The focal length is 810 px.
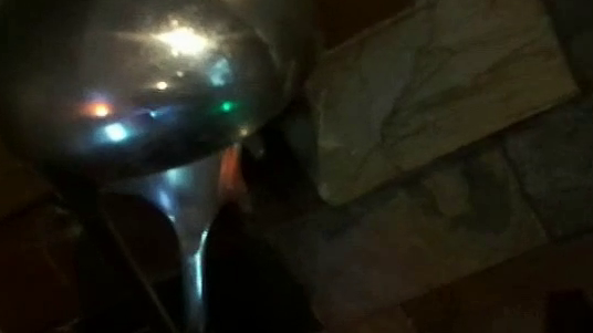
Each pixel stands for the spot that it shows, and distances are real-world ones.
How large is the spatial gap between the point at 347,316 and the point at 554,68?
12.8cm

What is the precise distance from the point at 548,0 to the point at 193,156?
11.9 cm

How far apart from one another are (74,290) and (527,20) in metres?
0.210

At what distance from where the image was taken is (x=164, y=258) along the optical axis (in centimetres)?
30.7

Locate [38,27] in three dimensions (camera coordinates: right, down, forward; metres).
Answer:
(-0.063, -0.034, 0.225)

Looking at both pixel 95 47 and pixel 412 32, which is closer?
pixel 95 47

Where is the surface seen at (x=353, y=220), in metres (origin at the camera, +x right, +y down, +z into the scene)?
(0.021, 0.020, 0.301)

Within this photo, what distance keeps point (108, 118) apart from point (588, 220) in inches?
6.42

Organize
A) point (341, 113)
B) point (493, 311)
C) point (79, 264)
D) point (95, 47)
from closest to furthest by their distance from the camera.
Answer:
point (95, 47) → point (341, 113) → point (493, 311) → point (79, 264)

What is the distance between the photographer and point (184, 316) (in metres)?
0.299

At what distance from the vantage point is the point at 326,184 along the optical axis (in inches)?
11.53

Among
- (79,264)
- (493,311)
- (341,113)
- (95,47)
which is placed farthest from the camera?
(79,264)

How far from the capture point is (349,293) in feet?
1.035

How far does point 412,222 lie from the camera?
0.296 m

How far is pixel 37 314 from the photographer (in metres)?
0.359

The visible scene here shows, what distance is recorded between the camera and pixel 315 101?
0.282m

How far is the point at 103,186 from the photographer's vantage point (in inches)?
8.83

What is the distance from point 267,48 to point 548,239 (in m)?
0.126

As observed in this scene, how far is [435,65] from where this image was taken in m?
0.268

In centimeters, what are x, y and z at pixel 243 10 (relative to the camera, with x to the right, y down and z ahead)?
(-1.3, -4.1, 22.8)

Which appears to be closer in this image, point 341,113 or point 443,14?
point 443,14

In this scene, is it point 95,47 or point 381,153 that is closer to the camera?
point 95,47
